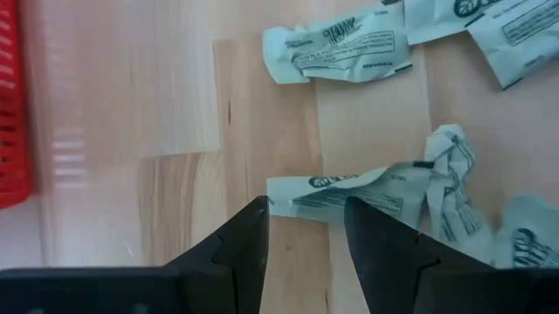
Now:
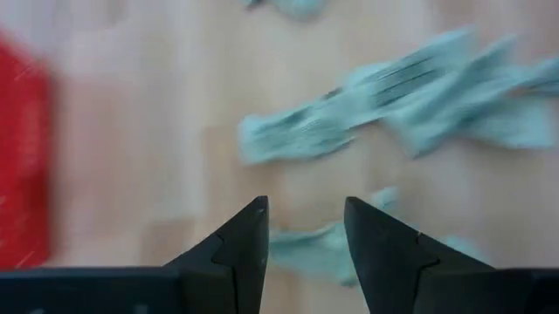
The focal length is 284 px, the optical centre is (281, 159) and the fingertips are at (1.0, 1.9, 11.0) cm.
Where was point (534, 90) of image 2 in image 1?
out of view
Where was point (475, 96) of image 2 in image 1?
out of view
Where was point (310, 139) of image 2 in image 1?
[359, 58]
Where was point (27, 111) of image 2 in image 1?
out of view
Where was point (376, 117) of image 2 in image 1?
[456, 30]
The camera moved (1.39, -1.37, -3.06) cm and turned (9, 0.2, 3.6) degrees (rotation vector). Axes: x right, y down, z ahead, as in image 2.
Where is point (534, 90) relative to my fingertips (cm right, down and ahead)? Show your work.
Match in image 1: out of view, so can't triangulate
Depth ≈ 12.9 cm
Right of the camera = (x - centre x) × depth / focal length = (534 - 281) × 12.9 / 284 = 11.5 cm
Down from the camera = (y - centre y) × depth / focal length = (90 - 159) × 12.9 / 284 = -3.1 cm
Offset = (right, down, depth) - fingertips = (11.5, -3.1, 12.9) - (1.0, 1.9, 11.0) = (10.5, -5.0, 1.9) cm
Would the fingertips close on that exact spot? no
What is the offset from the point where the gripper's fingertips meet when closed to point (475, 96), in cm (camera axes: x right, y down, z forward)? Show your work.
Match in image 1: out of view, so can't triangulate
Depth ≈ 12.4 cm
Right of the camera = (x - centre x) × depth / focal length = (475 - 281) × 12.4 / 284 = 8.5 cm
Down from the camera = (y - centre y) × depth / focal length = (96 - 159) × 12.4 / 284 = -2.8 cm
Offset = (right, down, depth) - fingertips = (8.5, -2.8, 12.4) - (1.0, 1.9, 11.0) = (7.5, -4.7, 1.4) cm
Would the fingertips close on that exact spot? no
